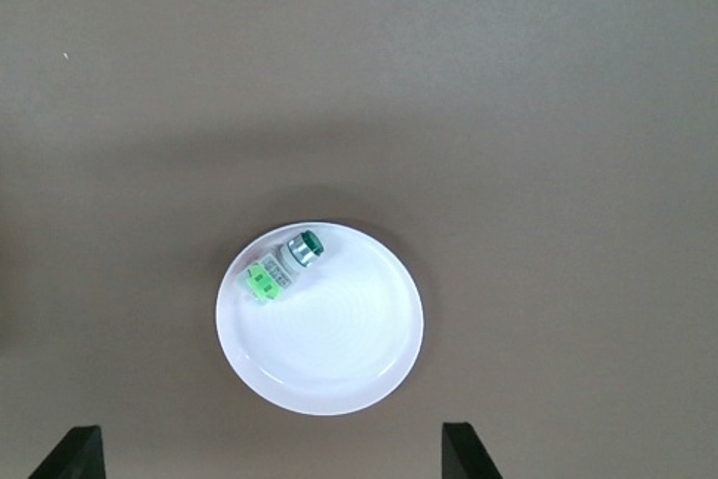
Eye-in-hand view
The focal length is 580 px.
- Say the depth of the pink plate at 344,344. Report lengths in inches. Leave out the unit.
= 20.6
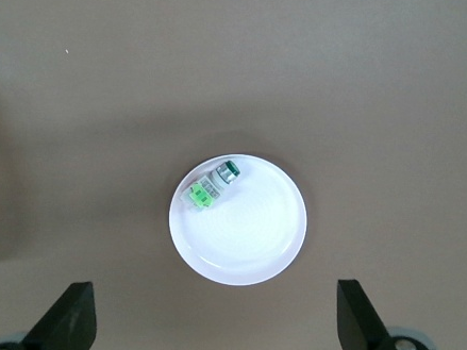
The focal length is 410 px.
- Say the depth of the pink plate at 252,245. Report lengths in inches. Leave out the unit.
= 22.4
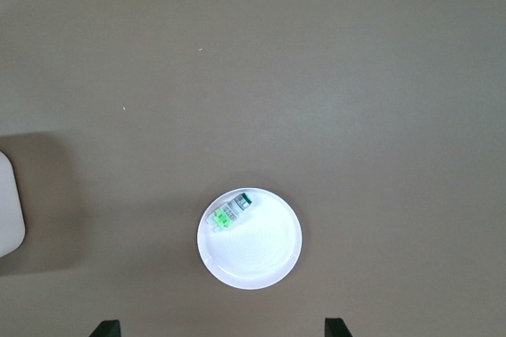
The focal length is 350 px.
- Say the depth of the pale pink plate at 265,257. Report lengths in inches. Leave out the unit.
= 24.6
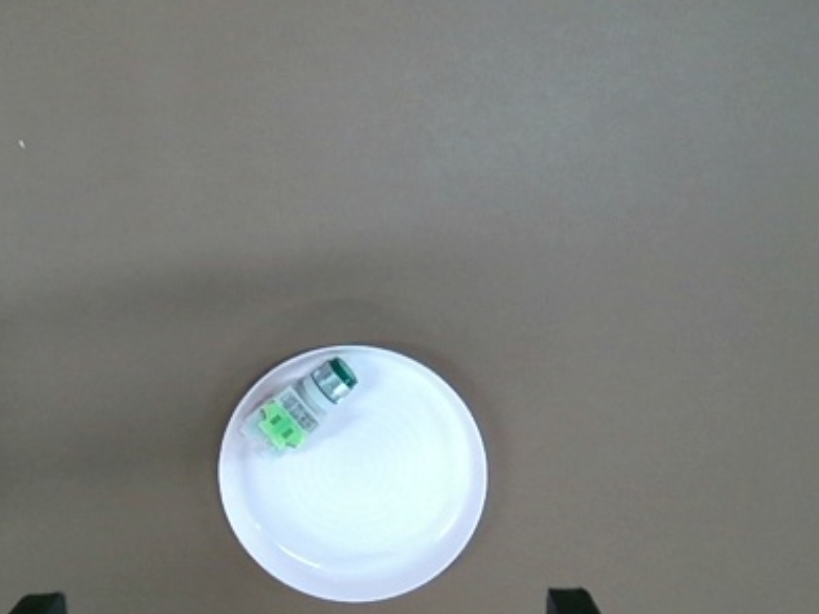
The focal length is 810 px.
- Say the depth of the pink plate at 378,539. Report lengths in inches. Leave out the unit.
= 22.6
